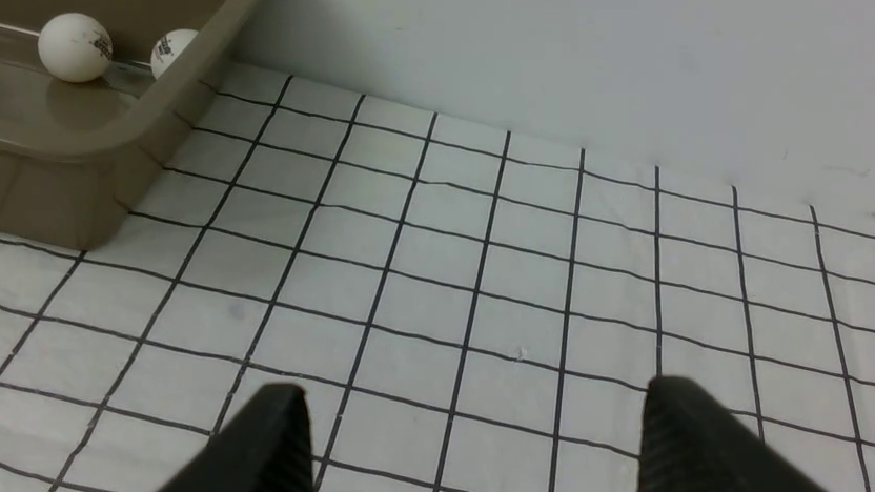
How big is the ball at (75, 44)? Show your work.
Physical span ≈ 3.9 cm
Endpoints: (75, 13), (75, 82)
Span in pixels = 82 − 13 = 69 px
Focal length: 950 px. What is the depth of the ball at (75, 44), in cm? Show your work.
Distance from the camera = focal length × physical span / span in pixels = 950 × 3.9 / 69 = 53.7 cm
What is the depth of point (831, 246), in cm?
56.5
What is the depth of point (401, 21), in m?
0.571
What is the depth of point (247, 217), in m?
0.503
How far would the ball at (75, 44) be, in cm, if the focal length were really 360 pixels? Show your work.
Distance from the camera = focal length × physical span / span in pixels = 360 × 3.9 / 69 = 20.3 cm
